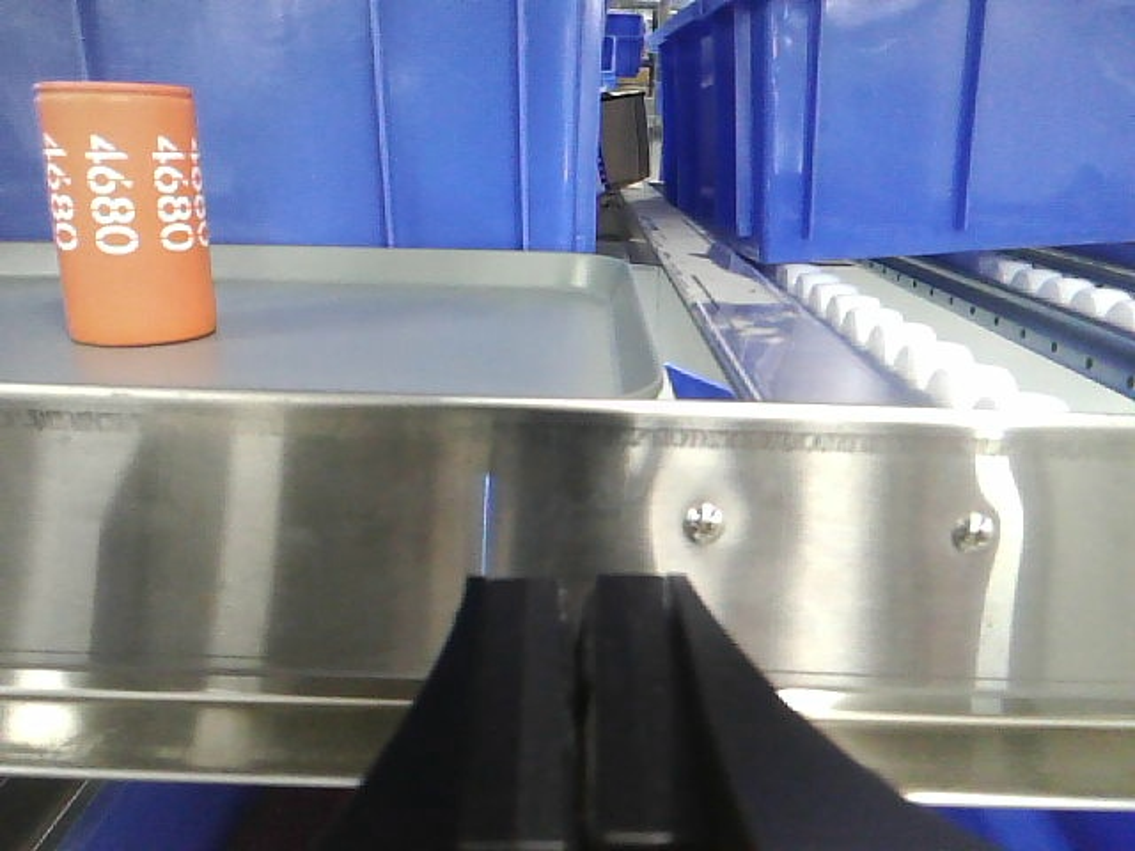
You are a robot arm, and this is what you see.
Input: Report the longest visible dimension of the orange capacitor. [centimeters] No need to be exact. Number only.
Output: 8
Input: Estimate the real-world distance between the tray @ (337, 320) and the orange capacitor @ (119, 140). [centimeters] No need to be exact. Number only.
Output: 10
